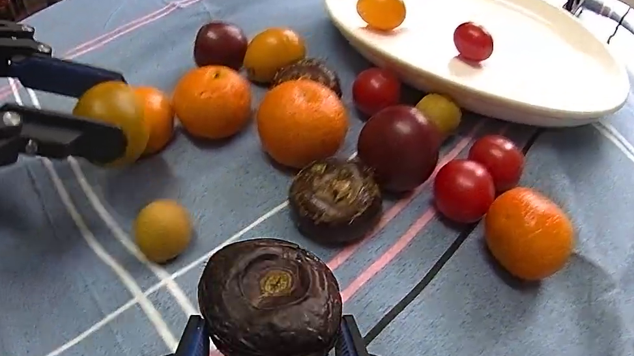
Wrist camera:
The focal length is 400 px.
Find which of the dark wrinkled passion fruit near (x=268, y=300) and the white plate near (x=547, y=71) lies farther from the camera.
That would be the white plate.
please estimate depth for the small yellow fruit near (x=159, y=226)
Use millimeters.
It's 163 millimeters away.
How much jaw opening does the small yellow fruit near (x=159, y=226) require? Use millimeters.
That'd be about 26 millimeters.
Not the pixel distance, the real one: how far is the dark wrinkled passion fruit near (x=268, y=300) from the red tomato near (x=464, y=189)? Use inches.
roughly 4.2 inches
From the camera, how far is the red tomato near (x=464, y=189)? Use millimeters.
About 164 millimeters.
